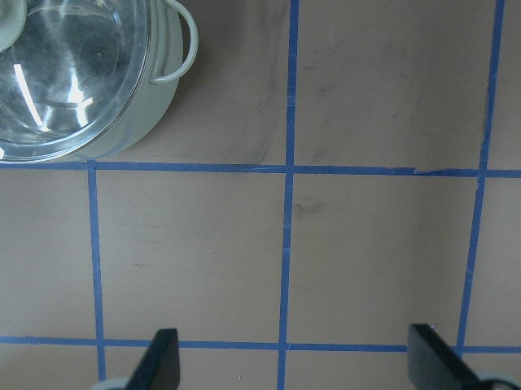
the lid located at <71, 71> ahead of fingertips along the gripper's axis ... 239 millimetres.
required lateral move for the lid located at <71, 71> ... Left.
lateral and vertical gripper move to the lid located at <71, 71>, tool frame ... 208 millimetres left and 164 millimetres up.
